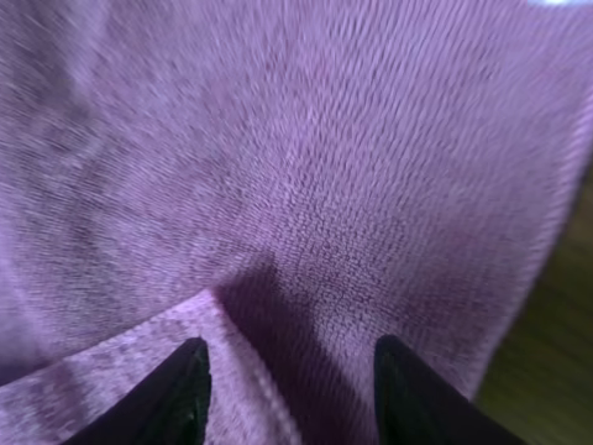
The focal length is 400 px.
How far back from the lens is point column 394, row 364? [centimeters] 8.0 centimeters
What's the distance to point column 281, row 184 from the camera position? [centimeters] 11.4 centimeters
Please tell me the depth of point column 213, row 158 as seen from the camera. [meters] 0.119 meters
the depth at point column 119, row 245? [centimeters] 12.8 centimeters
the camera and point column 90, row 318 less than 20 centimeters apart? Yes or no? yes
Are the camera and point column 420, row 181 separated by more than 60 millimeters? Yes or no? yes
